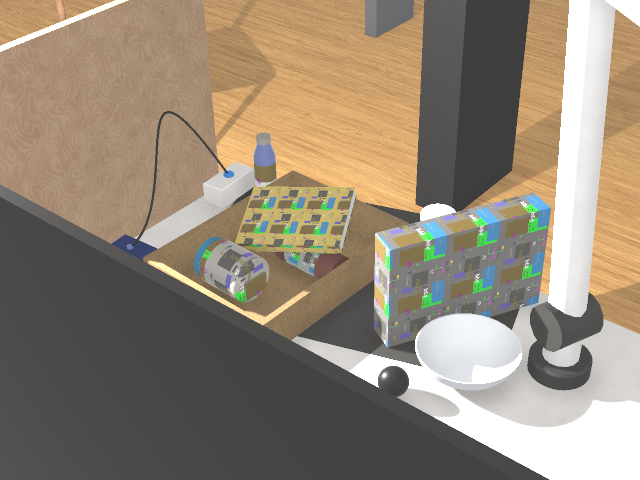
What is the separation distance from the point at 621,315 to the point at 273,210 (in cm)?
155.4

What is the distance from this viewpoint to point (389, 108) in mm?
4155

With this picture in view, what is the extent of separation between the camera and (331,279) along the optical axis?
5.752 ft

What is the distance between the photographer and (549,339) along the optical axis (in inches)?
62.00

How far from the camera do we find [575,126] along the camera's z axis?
1391mm

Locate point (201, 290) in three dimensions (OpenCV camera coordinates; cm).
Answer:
(-20.5, 8.8, 172.6)

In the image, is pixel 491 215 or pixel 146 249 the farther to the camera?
pixel 146 249

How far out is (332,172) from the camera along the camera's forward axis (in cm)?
374.3

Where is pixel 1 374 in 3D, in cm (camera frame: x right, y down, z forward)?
(-54.2, 22.9, 169.4)

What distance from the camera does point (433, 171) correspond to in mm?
3418

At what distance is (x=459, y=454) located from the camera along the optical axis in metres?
0.991

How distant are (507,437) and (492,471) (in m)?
0.581

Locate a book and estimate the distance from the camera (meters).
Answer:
[297, 219], 1.846 meters

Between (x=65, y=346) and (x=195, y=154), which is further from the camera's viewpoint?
(x=195, y=154)

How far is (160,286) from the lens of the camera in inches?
47.89

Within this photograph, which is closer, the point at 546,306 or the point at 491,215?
the point at 546,306

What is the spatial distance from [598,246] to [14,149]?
2.118 m

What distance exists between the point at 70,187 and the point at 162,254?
0.281m

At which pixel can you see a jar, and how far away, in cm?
(231, 269), 176.7 cm
